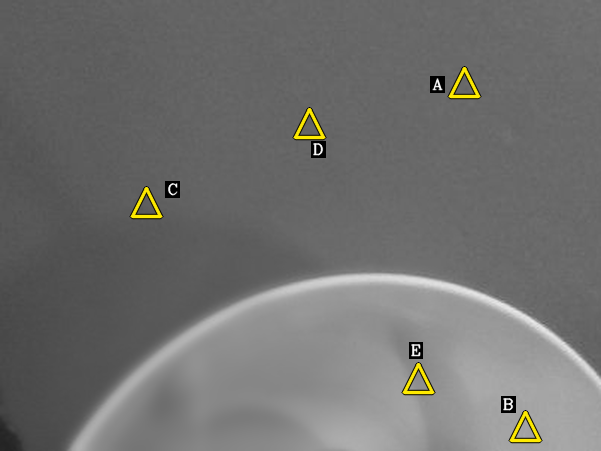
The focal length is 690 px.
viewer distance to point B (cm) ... 15.9
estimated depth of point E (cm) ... 17.0
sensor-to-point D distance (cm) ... 16.9
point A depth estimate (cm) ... 17.6
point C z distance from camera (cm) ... 16.2
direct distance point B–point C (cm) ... 10.0
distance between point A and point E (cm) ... 7.5
